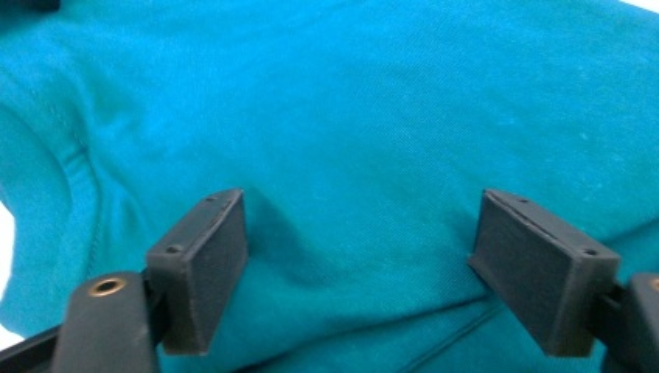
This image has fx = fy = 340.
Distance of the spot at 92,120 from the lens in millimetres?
The image puts the spot at 92,120 at a depth of 164 mm.
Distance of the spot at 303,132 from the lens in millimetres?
The image puts the spot at 303,132 at a depth of 141 mm.
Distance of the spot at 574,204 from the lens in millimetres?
The image puts the spot at 574,204 at a depth of 106 mm.
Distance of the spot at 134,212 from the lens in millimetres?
The image puts the spot at 134,212 at a depth of 127 mm.
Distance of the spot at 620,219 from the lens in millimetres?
The image puts the spot at 620,219 at a depth of 98 mm.
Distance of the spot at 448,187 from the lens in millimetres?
The image puts the spot at 448,187 at a depth of 118 mm.
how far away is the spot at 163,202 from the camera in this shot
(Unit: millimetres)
The depth of the spot at 163,202 is 127 mm.
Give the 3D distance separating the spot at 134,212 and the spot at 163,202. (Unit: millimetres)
distance from the spot at 134,212 to the spot at 163,202 is roughly 12 mm
